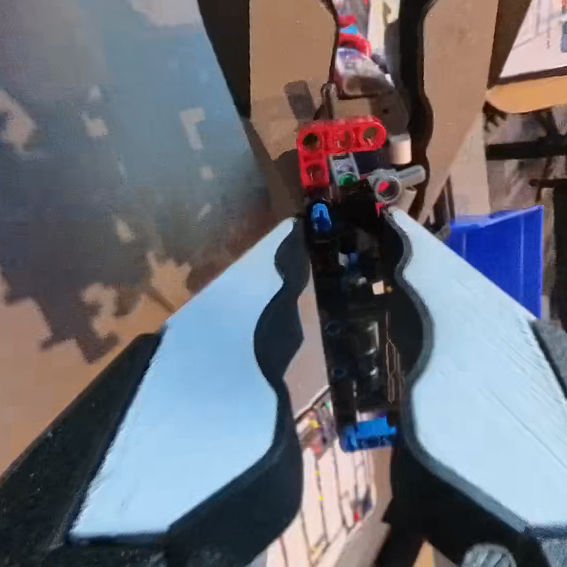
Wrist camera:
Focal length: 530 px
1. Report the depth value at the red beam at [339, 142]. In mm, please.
138 mm
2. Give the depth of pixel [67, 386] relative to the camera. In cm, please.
25.6 cm
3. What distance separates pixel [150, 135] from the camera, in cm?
28.2 cm
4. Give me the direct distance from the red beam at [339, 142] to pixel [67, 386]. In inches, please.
7.2 in
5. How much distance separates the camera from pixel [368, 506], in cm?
50.4 cm
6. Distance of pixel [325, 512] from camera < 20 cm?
No
